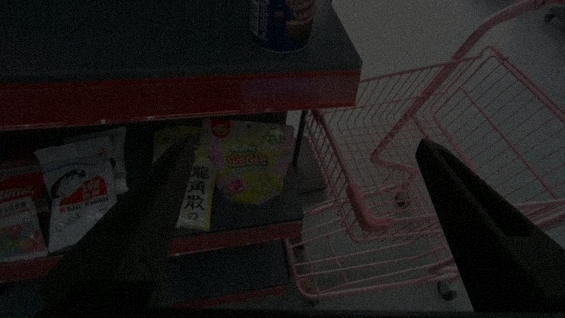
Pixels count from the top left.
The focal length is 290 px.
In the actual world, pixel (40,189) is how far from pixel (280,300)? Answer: 0.774 m
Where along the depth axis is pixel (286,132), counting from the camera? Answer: 0.534 m
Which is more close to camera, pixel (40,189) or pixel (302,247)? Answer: pixel (40,189)
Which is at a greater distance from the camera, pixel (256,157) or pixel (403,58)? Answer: pixel (403,58)
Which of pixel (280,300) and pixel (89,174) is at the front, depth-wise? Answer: pixel (89,174)
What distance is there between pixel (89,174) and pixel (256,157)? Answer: 0.357 m
